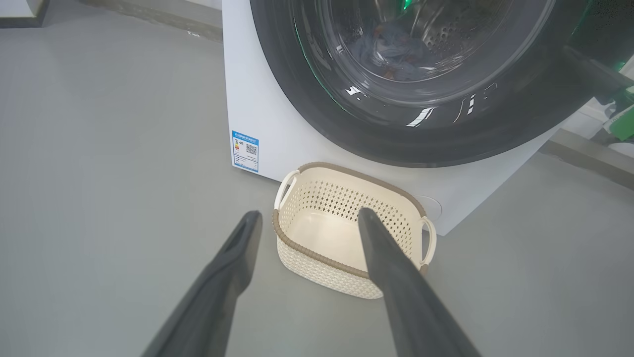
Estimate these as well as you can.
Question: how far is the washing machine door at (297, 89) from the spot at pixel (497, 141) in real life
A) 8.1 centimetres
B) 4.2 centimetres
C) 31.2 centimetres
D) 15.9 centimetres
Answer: C

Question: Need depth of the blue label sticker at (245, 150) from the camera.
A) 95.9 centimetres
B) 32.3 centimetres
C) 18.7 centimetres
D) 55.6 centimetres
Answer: D

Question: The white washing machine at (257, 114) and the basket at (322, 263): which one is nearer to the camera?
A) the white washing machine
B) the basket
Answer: B

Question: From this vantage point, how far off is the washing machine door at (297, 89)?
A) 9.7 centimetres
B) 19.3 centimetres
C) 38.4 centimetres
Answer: C

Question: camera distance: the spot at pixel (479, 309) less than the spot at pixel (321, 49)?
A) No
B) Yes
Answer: A

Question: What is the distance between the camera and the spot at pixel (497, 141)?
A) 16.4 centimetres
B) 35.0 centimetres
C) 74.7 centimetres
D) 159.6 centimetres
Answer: B

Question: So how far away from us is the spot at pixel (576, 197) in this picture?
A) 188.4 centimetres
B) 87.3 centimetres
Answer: B

